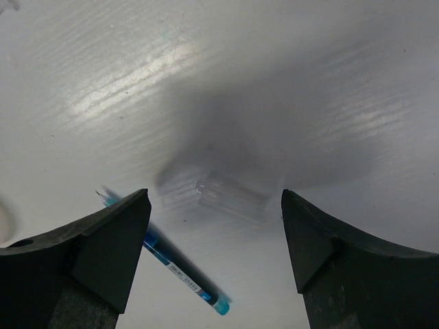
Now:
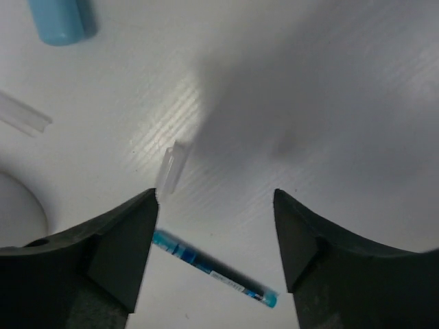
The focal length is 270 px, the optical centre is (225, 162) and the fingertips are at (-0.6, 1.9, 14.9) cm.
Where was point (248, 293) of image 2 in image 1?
[203, 294]
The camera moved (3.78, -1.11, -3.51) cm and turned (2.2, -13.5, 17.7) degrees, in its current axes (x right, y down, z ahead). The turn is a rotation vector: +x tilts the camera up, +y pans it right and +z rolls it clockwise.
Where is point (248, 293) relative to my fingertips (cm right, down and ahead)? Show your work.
In image 1: (203, 294)
Lens distortion: small
With the camera's turn undone = (203, 294) rotated by (-2.2, 13.5, -17.7) degrees = (311, 301)
Shift in x = 311 − 248 = 63 px
Pixels from centre = 311 − 225 = 86 px
Depth = (focal length × move right − pixels from centre × move ahead) ÷ shift = (270 × 3.78 − 86 × (-3.51)) ÷ 63 = (1020.6 − (-301.86)) ÷ 63 = 1322.46 ÷ 63 = 21.0 cm
Right of the camera = (x − centre x) × depth ÷ focal length = (248 − 225) × 21.0 ÷ 270 = 1.8 cm
Down from the camera = (y − centre y) × depth ÷ focal length = (293 − 162) × 21.0 ÷ 270 = 10.2 cm
Offset = (right, down, depth) − fingertips = (1.8, 10.2, 21.0) − (-0.6, 1.9, 14.9) = (2.4, 8.3, 6.1) cm
Between the fingers? no
